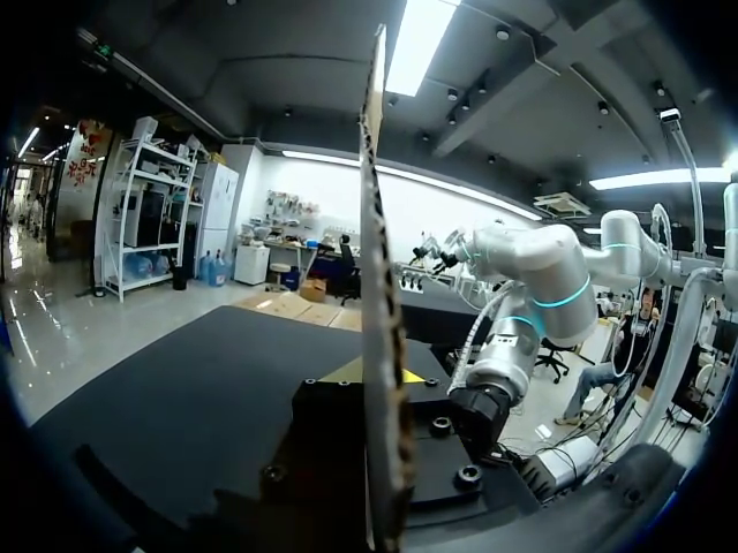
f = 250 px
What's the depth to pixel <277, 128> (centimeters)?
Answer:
404.8
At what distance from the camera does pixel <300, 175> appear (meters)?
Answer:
4.661
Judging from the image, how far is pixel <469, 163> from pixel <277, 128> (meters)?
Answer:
4.021
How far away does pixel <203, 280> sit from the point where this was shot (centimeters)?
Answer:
308.5
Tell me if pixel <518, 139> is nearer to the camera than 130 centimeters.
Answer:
No.
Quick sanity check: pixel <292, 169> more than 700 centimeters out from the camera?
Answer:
No.
